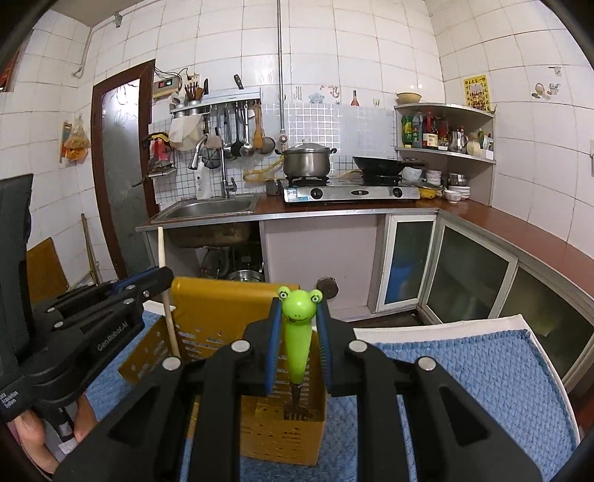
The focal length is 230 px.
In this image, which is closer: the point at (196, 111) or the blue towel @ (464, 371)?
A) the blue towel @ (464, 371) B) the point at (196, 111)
A) the blue towel @ (464, 371)
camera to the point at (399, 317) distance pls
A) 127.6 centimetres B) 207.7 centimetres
A) 127.6 centimetres
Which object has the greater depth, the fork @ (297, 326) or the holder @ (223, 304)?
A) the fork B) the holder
B) the holder
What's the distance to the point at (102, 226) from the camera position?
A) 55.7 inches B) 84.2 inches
A) 55.7 inches
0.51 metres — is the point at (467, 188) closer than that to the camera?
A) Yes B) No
B) No
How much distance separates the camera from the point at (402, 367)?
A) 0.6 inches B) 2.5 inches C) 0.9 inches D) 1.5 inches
B) 2.5 inches
